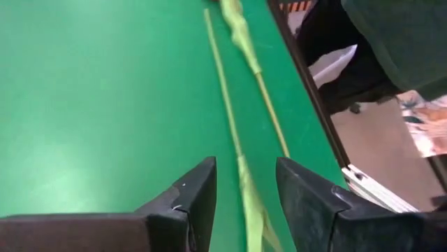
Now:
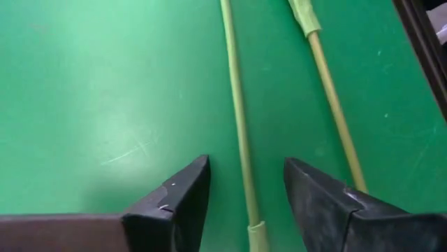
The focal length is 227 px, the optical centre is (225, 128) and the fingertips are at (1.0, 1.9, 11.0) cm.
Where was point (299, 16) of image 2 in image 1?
[251, 63]
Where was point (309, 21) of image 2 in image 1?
[256, 67]
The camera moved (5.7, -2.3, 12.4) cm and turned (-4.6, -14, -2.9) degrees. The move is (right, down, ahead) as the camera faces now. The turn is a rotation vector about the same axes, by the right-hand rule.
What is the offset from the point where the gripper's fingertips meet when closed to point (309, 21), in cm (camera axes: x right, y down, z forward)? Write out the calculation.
In image 1: (256, 67)
Lens distortion: small, but the point shifts too little to triangulate reliably
Estimated depth ≈ 11.8 cm
Right of the camera = (x - centre x) × depth / focal length = (309 - 225) × 11.8 / 227 = 4.4 cm
Down from the camera = (y - centre y) × depth / focal length = (21 - 128) × 11.8 / 227 = -5.6 cm
From the fingertips = (right, down, depth) - fingertips = (4.4, -5.6, 11.8) - (1.0, 1.9, 11.0) = (3.4, -7.5, 0.8) cm
Would the fingertips close on that exact spot? no
